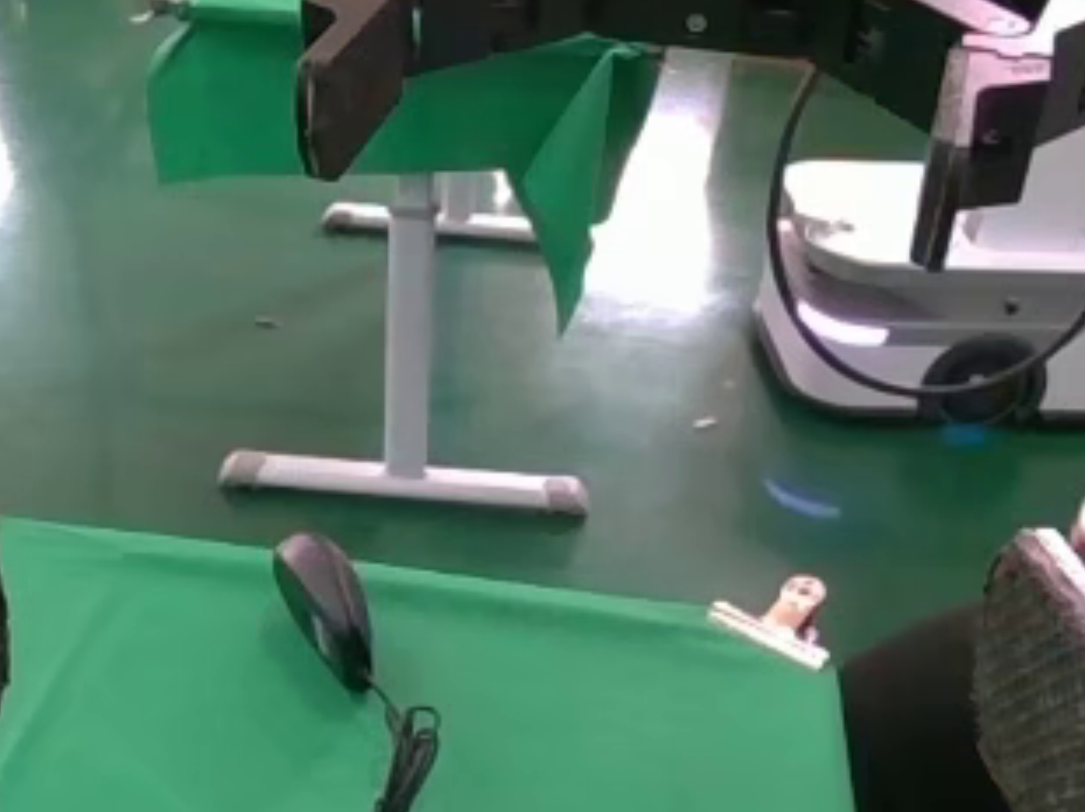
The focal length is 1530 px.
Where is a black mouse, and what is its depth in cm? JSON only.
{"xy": [316, 582], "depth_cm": 86.3}
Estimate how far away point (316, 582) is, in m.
0.863
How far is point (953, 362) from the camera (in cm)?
247.6
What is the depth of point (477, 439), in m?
2.549
